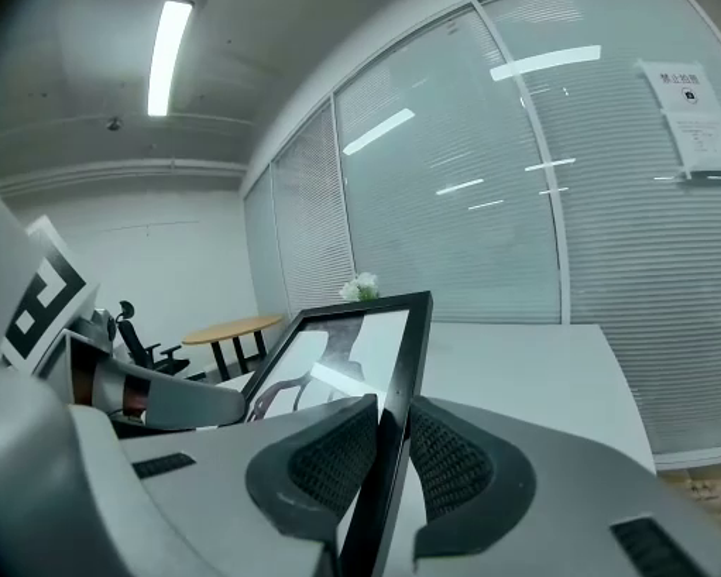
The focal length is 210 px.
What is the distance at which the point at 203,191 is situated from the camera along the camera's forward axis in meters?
2.62

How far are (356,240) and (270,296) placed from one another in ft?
5.35

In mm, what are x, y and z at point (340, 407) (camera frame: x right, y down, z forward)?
(-10, 55, 93)

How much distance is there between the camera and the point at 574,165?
1.530 feet

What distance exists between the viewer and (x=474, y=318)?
835mm

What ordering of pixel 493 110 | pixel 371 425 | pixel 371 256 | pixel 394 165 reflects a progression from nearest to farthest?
1. pixel 371 425
2. pixel 493 110
3. pixel 394 165
4. pixel 371 256

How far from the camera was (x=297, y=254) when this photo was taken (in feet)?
6.11

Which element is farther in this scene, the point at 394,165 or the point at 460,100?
the point at 394,165

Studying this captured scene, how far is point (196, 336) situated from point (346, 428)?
89.41 inches

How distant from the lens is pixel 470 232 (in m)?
0.80

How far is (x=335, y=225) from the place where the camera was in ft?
4.68

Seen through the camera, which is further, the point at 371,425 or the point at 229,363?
the point at 229,363

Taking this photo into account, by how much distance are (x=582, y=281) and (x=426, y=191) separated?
0.75 metres

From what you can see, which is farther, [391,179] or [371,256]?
[371,256]

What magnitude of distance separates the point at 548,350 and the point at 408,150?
104.7cm

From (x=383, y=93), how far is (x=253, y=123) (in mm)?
2229

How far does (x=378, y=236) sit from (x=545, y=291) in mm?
853

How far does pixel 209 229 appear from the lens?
265.9cm

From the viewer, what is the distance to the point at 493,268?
0.75 metres

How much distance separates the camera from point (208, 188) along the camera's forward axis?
2656 mm

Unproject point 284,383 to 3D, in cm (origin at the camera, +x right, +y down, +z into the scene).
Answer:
(-5.8, 7.0, 15.0)

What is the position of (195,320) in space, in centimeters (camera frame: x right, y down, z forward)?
(-217.5, 41.1, 248.6)

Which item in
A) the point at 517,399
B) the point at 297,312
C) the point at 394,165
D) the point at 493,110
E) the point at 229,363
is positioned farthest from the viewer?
the point at 229,363
